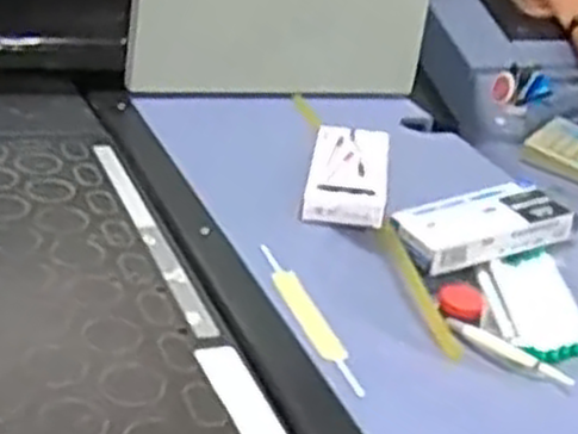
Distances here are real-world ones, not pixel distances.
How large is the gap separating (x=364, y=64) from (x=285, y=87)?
0.10m

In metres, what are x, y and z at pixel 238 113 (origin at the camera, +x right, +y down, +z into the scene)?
(-0.056, -0.115, 1.070)

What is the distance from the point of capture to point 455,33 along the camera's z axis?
5.592ft

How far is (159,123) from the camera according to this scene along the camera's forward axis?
1.01m

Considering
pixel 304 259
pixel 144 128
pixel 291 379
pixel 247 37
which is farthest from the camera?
pixel 247 37

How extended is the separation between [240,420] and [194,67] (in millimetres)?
576

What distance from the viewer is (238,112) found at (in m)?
1.07

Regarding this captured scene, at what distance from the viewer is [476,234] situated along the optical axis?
838 mm

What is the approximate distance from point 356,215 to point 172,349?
0.25 metres

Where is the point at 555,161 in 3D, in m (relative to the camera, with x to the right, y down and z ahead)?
(0.412, -0.086, 1.512)

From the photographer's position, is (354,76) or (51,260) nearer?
(51,260)

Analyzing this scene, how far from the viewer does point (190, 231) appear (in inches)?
31.45

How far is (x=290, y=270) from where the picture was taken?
77.2 cm

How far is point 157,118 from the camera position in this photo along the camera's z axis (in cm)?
101.7

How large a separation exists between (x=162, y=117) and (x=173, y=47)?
90 millimetres

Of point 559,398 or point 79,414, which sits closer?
point 79,414

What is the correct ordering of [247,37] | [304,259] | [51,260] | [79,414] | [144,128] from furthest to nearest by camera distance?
[247,37] → [144,128] → [304,259] → [51,260] → [79,414]

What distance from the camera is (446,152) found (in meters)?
1.07

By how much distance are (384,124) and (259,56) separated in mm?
165

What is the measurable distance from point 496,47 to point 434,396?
1.22 meters

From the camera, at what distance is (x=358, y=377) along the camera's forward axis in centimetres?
65.2

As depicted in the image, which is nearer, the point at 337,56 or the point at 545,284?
the point at 545,284

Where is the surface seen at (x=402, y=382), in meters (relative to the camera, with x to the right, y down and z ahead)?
(0.077, 0.112, 0.660)
